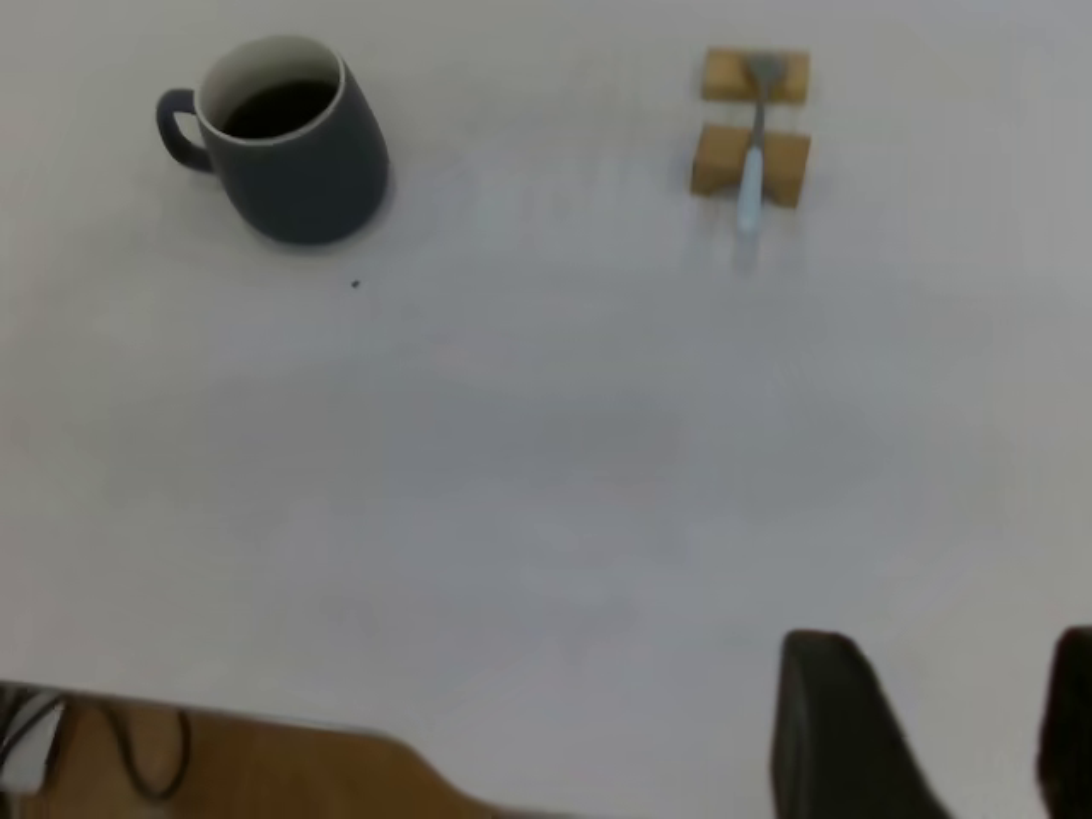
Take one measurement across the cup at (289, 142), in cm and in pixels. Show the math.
Actual span ≈ 8.8 cm
Opposite edges: (223, 184), (362, 97)
Span in the image = √((362 − 223)² + (184 − 97)²) = 164 px
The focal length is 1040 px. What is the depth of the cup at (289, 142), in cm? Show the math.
Distance = focal length × actual span ÷ span in the image = 1040 × 8.8 ÷ 164 = 55.8 cm
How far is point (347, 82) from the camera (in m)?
0.539
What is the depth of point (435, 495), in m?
0.521
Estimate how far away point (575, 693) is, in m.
0.474
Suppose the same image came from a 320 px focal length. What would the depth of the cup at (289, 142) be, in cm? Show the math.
Distance = focal length × actual span ÷ span in the image = 320 × 8.8 ÷ 164 = 17.2 cm
